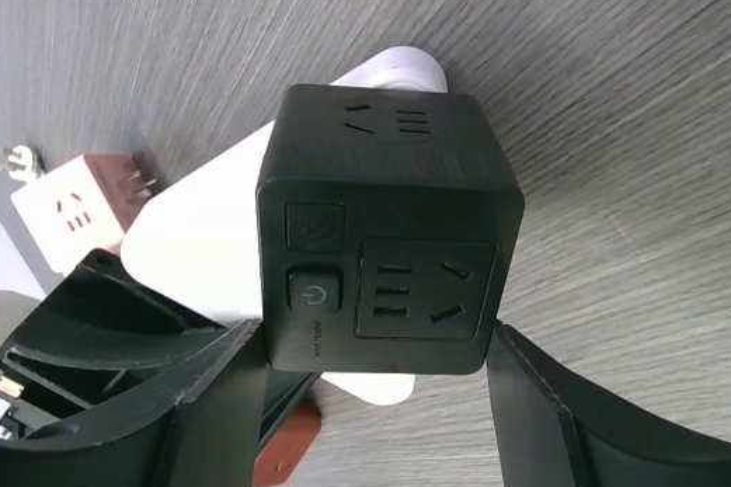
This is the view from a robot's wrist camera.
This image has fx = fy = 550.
Quick one: is the black cube near (389, 247) under 90 millimeters wide?
yes
How far off is the black cube near (389, 247) from whoever took this picture?
I'd say 122 millimeters.
Estimate how far from the lens the white plug near (199, 226) is.
Its depth is about 192 millimeters.
